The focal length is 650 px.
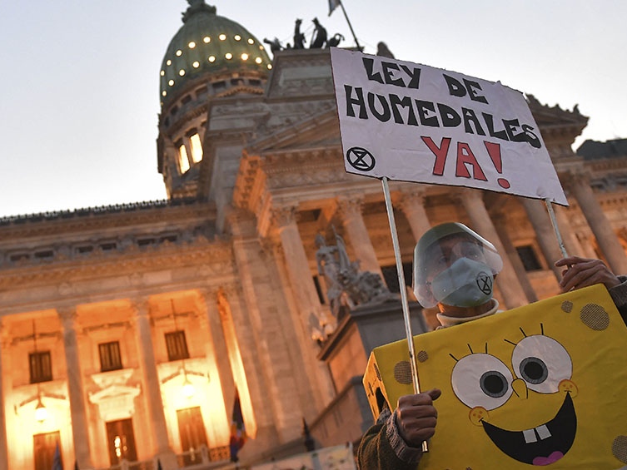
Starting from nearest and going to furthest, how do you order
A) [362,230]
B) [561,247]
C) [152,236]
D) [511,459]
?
[511,459] → [561,247] → [362,230] → [152,236]

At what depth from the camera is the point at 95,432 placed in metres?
29.4

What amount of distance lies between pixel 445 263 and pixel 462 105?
134 centimetres

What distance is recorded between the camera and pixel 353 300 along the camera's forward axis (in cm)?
1557

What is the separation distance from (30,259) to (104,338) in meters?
5.30

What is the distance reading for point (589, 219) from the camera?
32.0 m

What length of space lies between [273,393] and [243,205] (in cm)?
887

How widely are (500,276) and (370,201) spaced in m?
6.67

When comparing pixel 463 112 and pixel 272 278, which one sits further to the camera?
pixel 272 278

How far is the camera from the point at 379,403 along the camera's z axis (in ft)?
11.9

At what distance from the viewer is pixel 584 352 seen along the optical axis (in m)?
3.39

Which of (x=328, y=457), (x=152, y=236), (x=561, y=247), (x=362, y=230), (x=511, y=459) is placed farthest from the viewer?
(x=152, y=236)

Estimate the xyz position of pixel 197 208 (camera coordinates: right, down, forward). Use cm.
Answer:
(-615, -142, 3413)

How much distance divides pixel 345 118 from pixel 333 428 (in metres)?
16.3

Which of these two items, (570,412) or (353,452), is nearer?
(570,412)

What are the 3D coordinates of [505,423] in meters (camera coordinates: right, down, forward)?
(0.94, 0.93, 3.23)

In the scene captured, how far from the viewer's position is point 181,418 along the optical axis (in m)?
30.6

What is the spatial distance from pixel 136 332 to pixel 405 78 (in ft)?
88.2

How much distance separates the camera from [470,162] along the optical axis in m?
4.47

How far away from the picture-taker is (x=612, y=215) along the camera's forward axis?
3952cm

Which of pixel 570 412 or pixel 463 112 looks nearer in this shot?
pixel 570 412

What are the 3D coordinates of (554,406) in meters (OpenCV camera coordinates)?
(1.20, 0.85, 3.27)

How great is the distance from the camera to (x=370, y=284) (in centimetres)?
1544
